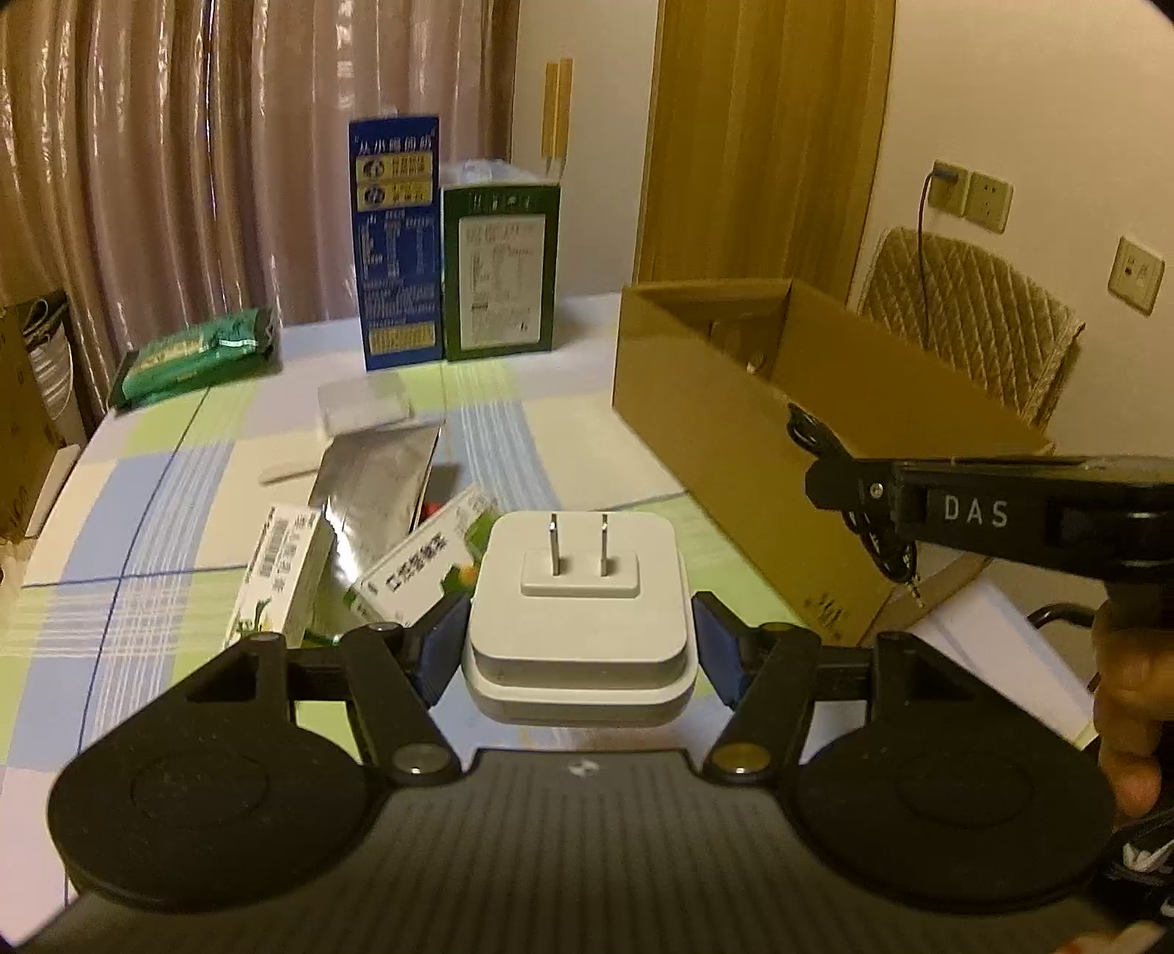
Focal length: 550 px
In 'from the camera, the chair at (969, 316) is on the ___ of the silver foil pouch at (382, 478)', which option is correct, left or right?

Right.

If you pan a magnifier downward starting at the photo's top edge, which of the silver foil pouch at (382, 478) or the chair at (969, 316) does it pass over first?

The chair.

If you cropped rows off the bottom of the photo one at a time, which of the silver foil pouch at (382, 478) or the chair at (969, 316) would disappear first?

The silver foil pouch.

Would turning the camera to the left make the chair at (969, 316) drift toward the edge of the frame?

Yes.

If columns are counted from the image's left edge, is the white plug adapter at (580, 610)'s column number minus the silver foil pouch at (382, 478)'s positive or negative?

Positive.

